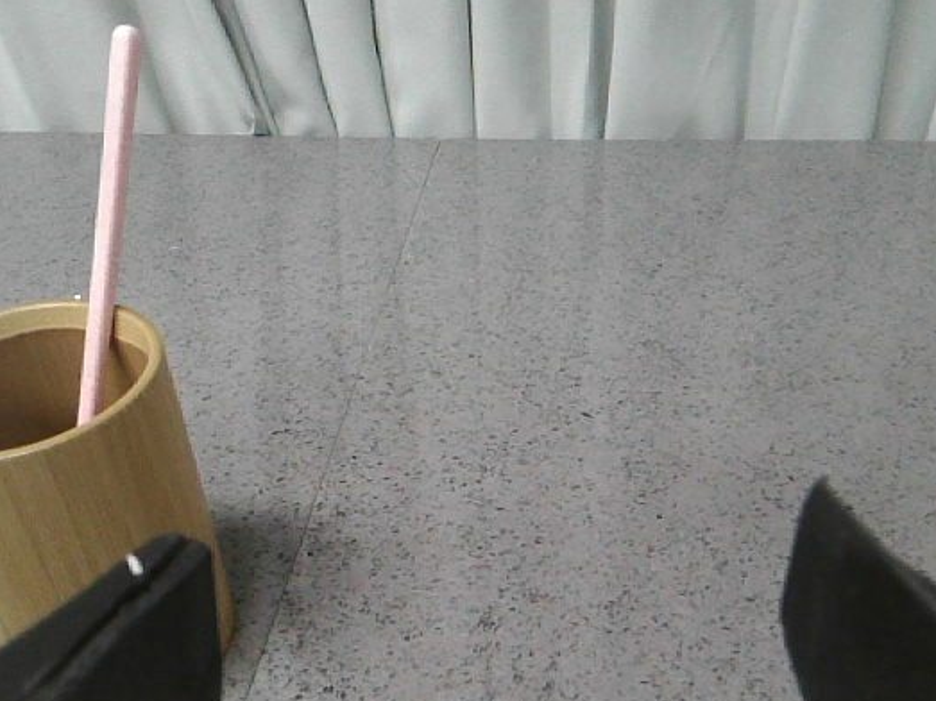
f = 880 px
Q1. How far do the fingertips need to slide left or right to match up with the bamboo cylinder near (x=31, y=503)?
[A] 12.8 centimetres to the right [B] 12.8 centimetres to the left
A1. [B] 12.8 centimetres to the left

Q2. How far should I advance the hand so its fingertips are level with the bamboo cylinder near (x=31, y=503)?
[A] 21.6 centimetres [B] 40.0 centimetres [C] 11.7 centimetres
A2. [C] 11.7 centimetres

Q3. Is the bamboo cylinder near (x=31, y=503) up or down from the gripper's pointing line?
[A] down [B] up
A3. [A] down

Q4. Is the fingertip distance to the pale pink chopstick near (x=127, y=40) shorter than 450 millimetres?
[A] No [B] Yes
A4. [B] Yes

